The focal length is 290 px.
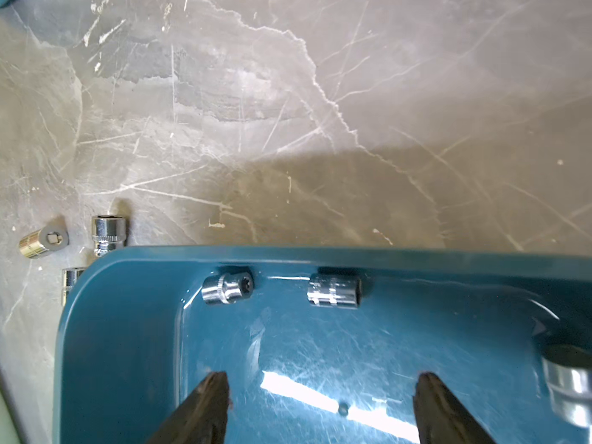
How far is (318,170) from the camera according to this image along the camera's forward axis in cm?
16.4

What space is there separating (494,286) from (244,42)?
19.2 cm

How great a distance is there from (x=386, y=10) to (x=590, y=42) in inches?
3.67

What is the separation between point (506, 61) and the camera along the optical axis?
13.0cm

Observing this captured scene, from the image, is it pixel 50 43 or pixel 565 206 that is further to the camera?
pixel 50 43

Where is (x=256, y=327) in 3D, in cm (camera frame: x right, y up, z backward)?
(-2.3, -5.8, -17.0)

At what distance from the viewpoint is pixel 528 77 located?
0.127m

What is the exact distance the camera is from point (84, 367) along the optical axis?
14.3cm

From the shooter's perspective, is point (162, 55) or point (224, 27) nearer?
point (224, 27)

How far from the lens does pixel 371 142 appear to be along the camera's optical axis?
0.153 m

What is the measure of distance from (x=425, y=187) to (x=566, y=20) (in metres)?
0.091

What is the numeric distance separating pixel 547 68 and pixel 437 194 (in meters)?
0.070

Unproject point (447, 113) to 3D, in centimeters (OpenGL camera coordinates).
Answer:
(7.6, 5.0, -13.9)

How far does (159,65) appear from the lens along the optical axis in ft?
0.699

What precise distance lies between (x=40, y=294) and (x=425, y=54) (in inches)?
13.14

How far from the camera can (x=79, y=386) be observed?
0.141 metres

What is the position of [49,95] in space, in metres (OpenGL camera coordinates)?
(-0.211, 0.102, -0.260)

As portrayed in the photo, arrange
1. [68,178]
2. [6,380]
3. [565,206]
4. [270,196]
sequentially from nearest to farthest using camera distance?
[565,206] < [270,196] < [68,178] < [6,380]

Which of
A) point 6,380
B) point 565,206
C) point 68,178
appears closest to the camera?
point 565,206

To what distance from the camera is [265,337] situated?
168 mm

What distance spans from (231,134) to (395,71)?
10.4 cm

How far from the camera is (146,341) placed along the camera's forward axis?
0.561 ft

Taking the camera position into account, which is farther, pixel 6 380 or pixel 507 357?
pixel 6 380
